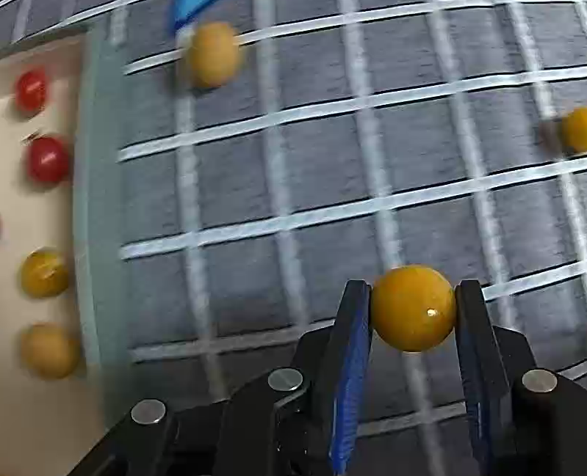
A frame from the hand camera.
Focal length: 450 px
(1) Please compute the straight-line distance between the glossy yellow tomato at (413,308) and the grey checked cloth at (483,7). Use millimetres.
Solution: Approx. 149 millimetres
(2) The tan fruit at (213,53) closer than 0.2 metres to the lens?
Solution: Yes
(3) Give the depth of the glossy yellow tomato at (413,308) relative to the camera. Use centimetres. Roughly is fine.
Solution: Approx. 11 centimetres
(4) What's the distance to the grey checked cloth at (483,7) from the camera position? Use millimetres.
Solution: Approx. 174 millimetres
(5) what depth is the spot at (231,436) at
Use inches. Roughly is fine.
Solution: Approx. 3 inches
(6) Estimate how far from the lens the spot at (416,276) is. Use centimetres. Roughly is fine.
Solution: Approx. 11 centimetres
